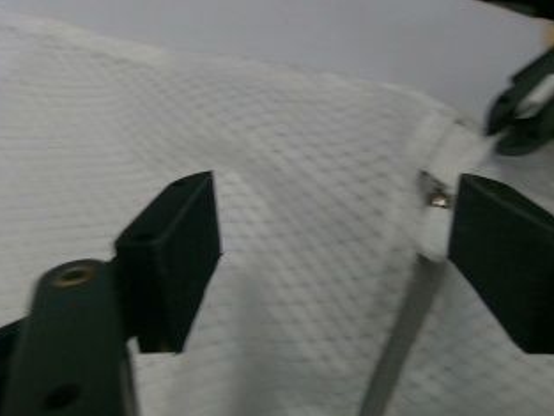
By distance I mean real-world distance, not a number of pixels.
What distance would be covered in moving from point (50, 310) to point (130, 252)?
0.016 metres

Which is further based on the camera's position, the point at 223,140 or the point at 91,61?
the point at 91,61

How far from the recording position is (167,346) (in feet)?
0.262

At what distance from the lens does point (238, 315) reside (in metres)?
0.151

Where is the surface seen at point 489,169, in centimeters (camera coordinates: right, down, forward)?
(8.0, -1.5, 13.8)

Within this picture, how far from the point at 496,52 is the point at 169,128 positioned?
0.726 ft

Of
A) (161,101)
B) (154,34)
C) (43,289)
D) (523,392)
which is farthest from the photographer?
(154,34)

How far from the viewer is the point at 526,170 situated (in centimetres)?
14.0

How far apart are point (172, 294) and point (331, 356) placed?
0.281 ft

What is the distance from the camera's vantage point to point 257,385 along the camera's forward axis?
0.143m

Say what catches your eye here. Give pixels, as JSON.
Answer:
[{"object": "mesh bag", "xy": [112, 147]}]

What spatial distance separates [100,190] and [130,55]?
0.295ft

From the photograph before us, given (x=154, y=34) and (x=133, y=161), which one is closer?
(x=133, y=161)

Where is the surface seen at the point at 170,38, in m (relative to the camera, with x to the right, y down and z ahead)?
(-0.064, -0.103, 0.239)

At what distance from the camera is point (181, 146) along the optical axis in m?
0.190

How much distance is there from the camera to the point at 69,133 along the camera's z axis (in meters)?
0.201

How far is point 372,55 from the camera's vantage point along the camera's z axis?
0.243m

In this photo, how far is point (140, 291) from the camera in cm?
7.7
